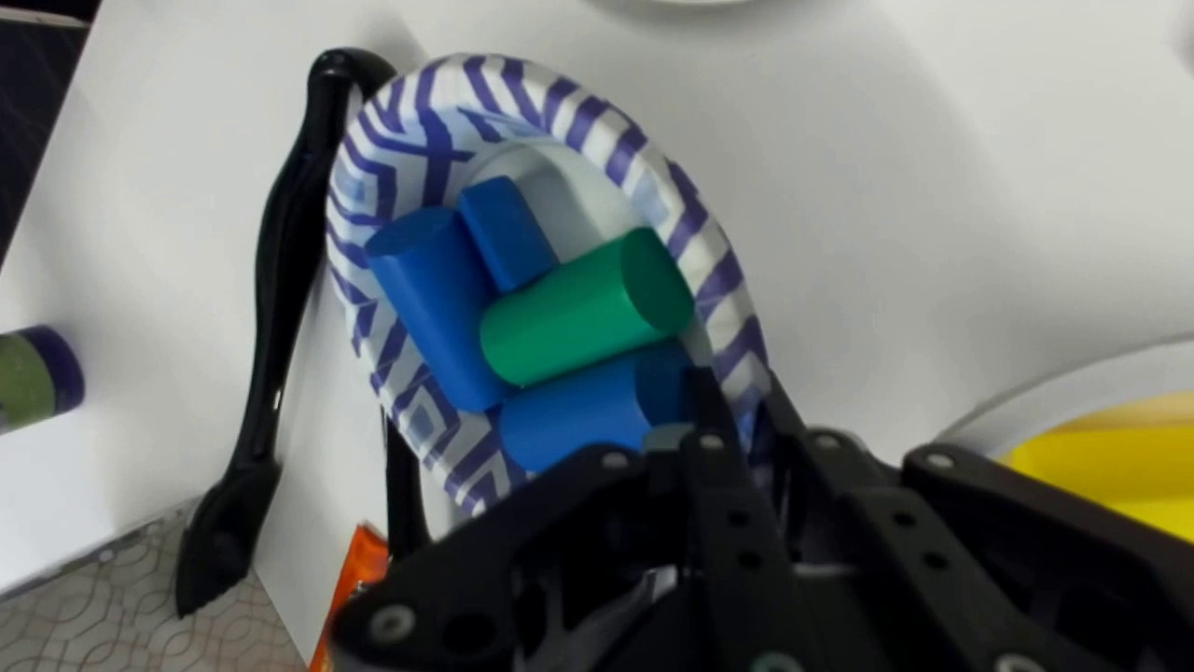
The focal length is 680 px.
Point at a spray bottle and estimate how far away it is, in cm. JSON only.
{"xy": [33, 372], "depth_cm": 37.9}
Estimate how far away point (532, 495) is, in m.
0.110
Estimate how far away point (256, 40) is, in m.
0.260
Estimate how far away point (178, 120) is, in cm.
29.2
